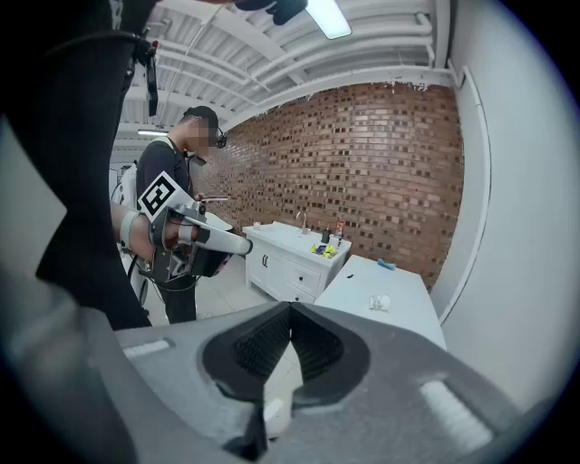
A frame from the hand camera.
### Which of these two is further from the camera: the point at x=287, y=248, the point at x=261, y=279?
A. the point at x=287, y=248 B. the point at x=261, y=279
B. the point at x=261, y=279

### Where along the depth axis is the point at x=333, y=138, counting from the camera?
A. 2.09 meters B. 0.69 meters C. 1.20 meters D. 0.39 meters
C. 1.20 meters

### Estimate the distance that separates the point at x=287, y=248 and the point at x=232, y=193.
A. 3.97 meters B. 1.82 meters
B. 1.82 meters

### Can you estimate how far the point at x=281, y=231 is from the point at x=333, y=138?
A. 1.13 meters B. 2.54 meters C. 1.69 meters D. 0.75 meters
A. 1.13 meters

